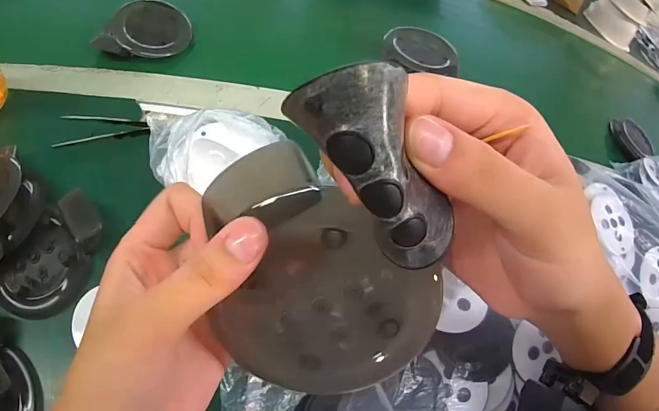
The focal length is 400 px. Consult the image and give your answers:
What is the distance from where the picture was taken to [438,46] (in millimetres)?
428

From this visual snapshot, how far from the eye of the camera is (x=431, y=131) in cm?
10.5

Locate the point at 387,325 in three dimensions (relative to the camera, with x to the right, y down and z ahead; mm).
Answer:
(23, 47, 150)

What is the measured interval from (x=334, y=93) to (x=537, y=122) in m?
0.08

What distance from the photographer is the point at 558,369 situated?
20.6 cm

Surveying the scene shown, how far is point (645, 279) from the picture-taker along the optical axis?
0.28 m

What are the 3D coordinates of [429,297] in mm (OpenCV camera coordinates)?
(39, 36, 147)

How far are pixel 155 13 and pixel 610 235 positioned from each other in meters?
0.53

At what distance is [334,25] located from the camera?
749mm

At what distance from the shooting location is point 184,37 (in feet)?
1.27

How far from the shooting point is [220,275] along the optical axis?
123mm

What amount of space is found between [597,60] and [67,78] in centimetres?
114.5

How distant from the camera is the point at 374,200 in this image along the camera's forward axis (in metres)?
0.10

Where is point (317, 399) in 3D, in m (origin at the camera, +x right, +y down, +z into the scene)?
(-0.005, 0.121, 0.226)

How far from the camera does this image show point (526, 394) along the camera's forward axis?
0.20 metres
